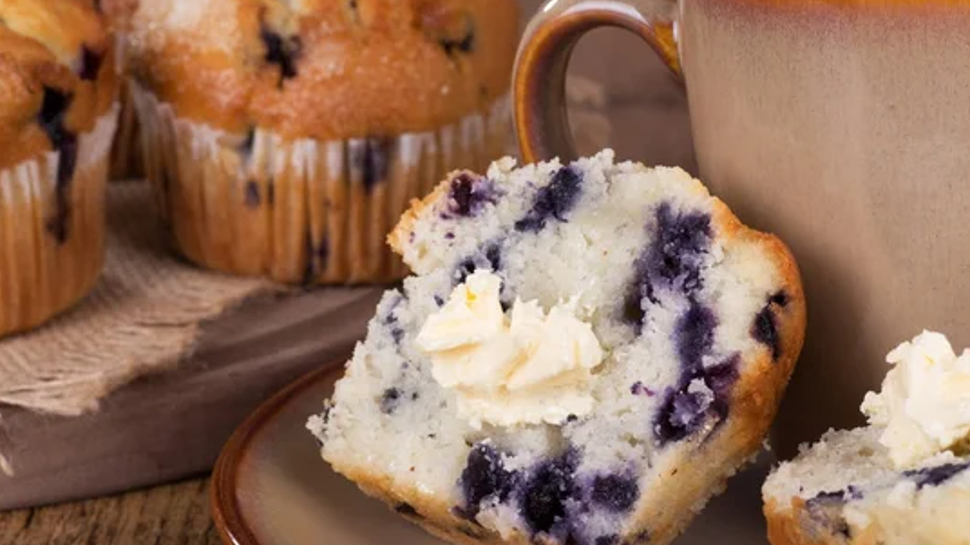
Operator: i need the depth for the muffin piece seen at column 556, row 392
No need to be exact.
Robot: 359 mm
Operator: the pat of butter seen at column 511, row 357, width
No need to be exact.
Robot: 28 mm
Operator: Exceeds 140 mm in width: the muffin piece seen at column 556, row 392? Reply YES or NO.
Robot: NO
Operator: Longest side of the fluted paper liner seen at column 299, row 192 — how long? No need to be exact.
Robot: 74 mm
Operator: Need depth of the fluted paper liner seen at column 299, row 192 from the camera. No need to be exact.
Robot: 503 mm
